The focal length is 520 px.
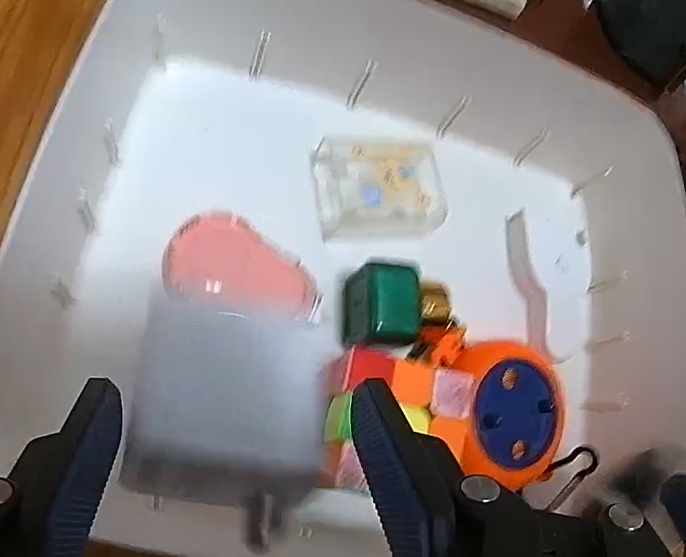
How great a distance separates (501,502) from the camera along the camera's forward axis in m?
0.08

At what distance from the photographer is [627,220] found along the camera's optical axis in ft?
0.97

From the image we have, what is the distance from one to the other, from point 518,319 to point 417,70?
6.04 inches

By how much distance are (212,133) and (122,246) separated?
0.08 m

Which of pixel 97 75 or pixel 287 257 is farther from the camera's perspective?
pixel 287 257

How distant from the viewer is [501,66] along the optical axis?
0.26 meters

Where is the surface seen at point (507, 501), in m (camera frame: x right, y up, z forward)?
(0.029, -0.037, 0.079)

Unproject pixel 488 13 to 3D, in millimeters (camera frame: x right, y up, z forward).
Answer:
(291, 477, 846)

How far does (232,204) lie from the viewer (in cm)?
25.6

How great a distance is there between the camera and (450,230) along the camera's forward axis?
298mm

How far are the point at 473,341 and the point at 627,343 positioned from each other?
0.10m

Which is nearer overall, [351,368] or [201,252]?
[351,368]

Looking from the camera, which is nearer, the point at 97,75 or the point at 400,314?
the point at 97,75

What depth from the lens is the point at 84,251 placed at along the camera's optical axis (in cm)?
22.0

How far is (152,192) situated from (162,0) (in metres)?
0.10

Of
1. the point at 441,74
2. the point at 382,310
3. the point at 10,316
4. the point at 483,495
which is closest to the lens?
the point at 483,495

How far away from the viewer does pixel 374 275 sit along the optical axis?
0.23m

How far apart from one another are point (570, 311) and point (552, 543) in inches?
9.55

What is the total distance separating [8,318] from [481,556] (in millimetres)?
153

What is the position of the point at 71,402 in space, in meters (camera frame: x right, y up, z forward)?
(-0.119, -0.057, 0.203)

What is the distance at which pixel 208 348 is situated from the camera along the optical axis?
19.4cm

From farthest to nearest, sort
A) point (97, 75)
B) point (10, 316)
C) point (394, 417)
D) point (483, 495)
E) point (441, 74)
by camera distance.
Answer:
point (441, 74)
point (97, 75)
point (10, 316)
point (394, 417)
point (483, 495)

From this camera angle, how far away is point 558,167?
32.9cm
